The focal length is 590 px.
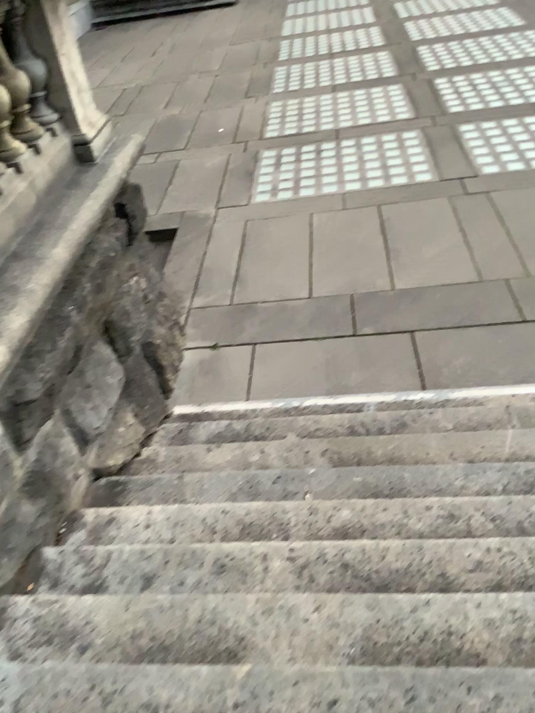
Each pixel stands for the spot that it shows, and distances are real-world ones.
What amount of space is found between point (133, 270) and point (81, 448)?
51.6 inches

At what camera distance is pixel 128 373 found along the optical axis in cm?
375

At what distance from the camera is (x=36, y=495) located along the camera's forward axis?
8.55 feet

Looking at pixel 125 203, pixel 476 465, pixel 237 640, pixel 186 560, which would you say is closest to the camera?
pixel 237 640

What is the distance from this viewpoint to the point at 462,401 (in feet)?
13.0

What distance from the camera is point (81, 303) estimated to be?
9.88 ft

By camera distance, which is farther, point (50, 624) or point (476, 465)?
point (476, 465)

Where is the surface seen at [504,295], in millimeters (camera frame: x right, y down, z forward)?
(1994, -449, 4938)

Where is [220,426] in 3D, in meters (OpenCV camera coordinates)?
(-0.31, 0.53, 4.03)

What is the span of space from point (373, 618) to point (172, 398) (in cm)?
270

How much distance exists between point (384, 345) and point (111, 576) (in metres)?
2.94

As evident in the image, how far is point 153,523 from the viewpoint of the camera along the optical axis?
9.16ft

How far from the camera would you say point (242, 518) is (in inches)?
108

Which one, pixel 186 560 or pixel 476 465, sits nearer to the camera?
pixel 186 560

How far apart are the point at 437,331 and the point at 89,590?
3351 millimetres

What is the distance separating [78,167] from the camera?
3.48 meters

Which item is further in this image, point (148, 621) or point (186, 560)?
point (186, 560)

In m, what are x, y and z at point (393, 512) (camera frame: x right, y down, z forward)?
(0.58, 0.75, 2.70)

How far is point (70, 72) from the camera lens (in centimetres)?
346

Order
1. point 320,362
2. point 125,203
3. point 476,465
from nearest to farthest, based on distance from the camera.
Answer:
point 476,465 → point 125,203 → point 320,362

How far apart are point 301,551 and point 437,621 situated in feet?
2.12

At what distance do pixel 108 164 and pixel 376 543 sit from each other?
8.92ft

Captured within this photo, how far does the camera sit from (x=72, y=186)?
3.33 metres
